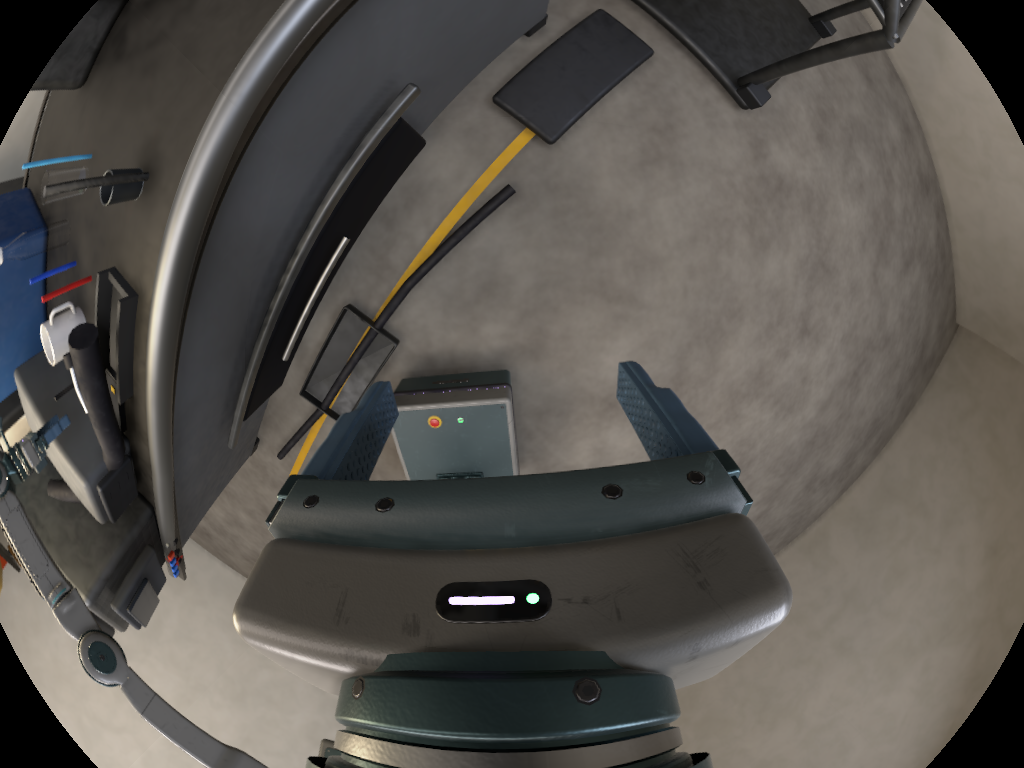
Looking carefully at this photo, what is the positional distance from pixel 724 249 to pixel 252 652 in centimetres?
453.3

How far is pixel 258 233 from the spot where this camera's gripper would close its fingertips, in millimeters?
690

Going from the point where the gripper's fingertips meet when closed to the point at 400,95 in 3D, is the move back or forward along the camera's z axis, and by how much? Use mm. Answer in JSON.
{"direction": "forward", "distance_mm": 331}

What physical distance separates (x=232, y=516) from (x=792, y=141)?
13.339 feet

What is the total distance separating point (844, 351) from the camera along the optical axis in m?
1.319

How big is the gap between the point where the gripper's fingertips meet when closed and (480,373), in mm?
1130

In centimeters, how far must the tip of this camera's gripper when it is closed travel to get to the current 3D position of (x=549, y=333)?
113.6

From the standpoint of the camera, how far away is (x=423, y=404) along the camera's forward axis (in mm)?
1112

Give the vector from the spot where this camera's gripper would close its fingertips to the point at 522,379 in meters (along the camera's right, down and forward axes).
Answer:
(0.046, -0.020, 1.197)

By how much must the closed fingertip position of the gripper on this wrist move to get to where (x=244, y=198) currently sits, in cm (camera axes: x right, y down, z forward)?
(-45.5, -32.0, 23.0)

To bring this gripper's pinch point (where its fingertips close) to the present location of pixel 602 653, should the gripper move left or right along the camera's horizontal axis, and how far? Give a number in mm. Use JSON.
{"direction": "right", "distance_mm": 17}

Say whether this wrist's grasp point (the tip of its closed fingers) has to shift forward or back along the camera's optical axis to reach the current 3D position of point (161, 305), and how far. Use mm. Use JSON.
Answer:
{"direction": "forward", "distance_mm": 118}

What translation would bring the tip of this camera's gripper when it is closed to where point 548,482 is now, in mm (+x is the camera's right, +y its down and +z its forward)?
(12, 20, -90)

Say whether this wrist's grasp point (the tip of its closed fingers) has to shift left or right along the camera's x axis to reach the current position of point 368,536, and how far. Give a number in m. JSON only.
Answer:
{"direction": "left", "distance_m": 0.026}

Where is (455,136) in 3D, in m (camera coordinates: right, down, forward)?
(-0.191, -0.839, 0.932)

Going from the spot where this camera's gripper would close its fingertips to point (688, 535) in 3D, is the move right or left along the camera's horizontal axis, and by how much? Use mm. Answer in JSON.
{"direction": "right", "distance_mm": 37}

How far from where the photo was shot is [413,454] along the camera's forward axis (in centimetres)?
120.1

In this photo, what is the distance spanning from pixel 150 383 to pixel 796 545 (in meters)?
4.009

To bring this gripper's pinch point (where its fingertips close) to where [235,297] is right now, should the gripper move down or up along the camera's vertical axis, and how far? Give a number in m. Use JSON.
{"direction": "up", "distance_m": 0.198}

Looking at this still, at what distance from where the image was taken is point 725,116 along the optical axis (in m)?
0.850
